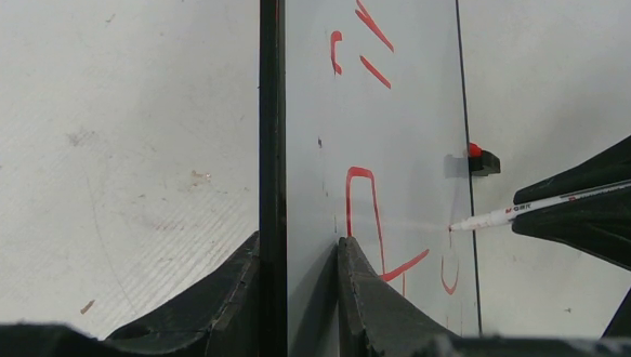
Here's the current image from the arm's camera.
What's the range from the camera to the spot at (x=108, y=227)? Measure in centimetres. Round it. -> roughly 35 centimetres
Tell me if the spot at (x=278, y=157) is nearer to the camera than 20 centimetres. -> yep
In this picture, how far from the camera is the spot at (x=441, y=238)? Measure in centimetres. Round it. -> roughly 27 centimetres
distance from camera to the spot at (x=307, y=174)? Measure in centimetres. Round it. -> roughly 13 centimetres
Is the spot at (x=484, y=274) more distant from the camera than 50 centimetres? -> nope
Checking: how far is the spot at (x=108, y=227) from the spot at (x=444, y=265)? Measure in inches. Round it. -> roughly 10 inches
